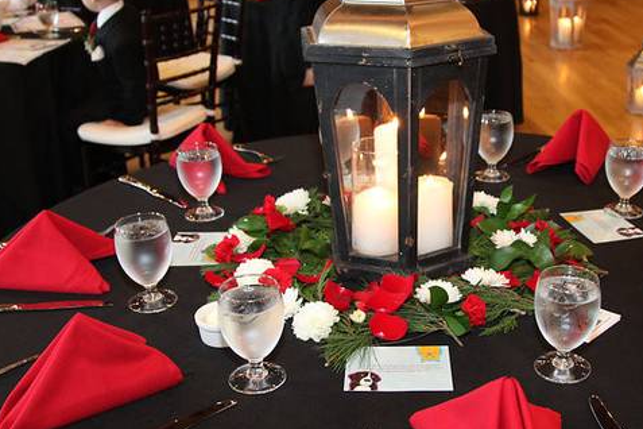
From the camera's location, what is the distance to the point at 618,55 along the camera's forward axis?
21.1 feet

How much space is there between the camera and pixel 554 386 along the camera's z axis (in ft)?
3.96

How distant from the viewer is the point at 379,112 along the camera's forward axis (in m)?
1.29

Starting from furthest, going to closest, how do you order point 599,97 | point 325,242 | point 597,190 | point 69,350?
point 599,97
point 597,190
point 325,242
point 69,350

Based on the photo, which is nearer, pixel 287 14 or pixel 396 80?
pixel 396 80

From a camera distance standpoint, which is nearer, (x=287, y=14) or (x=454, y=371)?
(x=454, y=371)

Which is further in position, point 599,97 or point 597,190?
point 599,97

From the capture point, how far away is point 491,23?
4223 millimetres

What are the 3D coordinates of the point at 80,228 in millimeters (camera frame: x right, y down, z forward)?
(-430, 25, 1628)

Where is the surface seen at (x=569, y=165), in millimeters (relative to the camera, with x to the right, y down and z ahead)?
(559, -111, 1963)

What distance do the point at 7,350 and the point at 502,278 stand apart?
0.76 metres

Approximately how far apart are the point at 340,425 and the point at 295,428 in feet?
0.19

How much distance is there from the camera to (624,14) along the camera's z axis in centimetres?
794

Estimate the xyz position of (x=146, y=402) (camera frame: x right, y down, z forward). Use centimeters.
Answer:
(-24, 25, 123)

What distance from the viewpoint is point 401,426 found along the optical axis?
3.76 ft

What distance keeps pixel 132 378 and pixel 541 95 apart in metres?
4.64

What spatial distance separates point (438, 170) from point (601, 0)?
26.4 feet

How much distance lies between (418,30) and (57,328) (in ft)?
2.37

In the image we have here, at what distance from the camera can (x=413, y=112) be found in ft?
4.02

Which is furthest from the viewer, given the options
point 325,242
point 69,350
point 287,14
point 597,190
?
point 287,14

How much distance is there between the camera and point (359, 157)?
4.36 feet

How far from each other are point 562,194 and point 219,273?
752mm

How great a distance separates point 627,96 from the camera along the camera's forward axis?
16.7 ft
